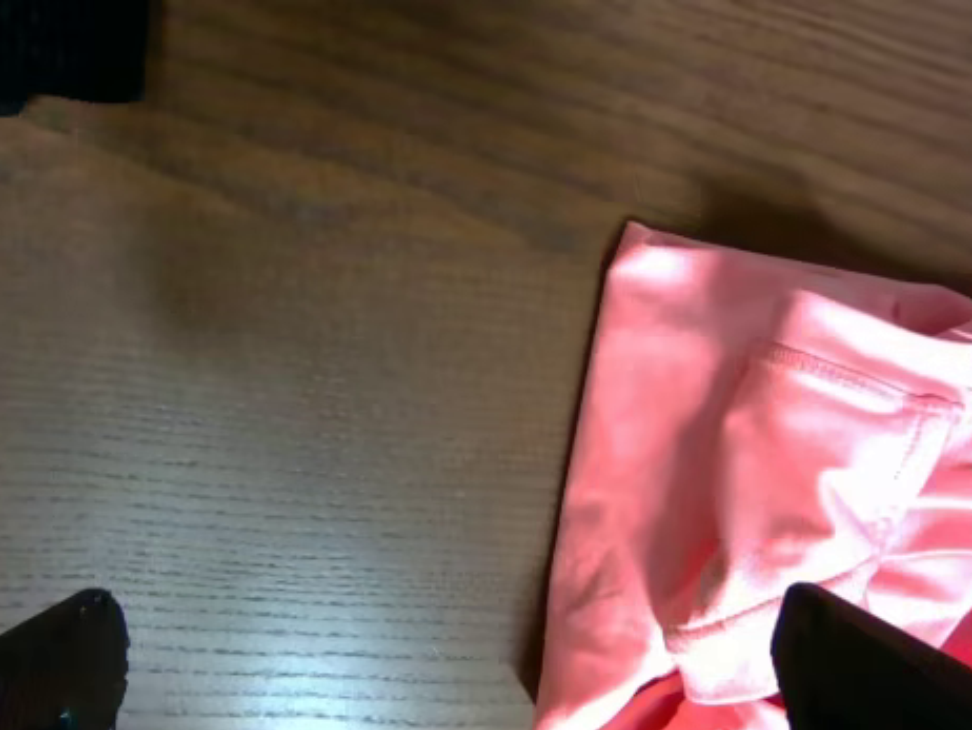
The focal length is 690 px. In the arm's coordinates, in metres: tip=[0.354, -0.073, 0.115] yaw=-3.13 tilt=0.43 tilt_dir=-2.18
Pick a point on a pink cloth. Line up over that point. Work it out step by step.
Pink cloth: pixel (840, 432)
Going straight down, the gripper lands at: (330, 444)
Error right in the picture ≈ 0.119 m
Error up in the picture ≈ 0.014 m
Picture right, in the arm's axes = (cos(yaw), sin(yaw)) = (cos(-3.13), sin(-3.13)) = (-1.000, -0.012)
Picture up, in the arm's axes = (-sin(yaw), cos(yaw)) = (0.012, -1.000)
Move = error right × picture right + error up × picture up = 0.119 × (-1.000, -0.012) + 0.014 × (0.012, -1.000) = (-0.119, -0.015) m
Goal = tip + move = (0.354, -0.073) + (-0.119, -0.015) = (0.235, -0.088) m
Distance to move = √((-0.119)² + (-0.015)²) = 0.120 m
Already lined up (within 0.02 m)? 0.120 ≥ 0.02, so no
